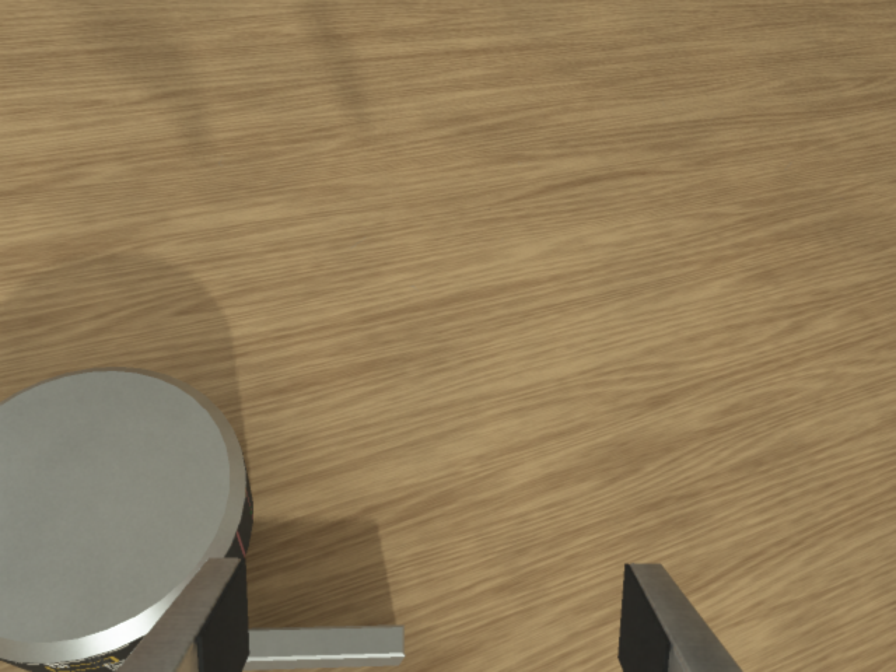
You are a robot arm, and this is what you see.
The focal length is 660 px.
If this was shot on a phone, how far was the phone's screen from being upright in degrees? 55 deg
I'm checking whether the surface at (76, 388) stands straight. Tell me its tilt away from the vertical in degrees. 90 deg
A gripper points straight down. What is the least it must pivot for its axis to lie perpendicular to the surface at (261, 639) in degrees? 0 deg
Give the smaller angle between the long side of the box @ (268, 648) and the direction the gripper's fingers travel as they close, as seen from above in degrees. 3 deg
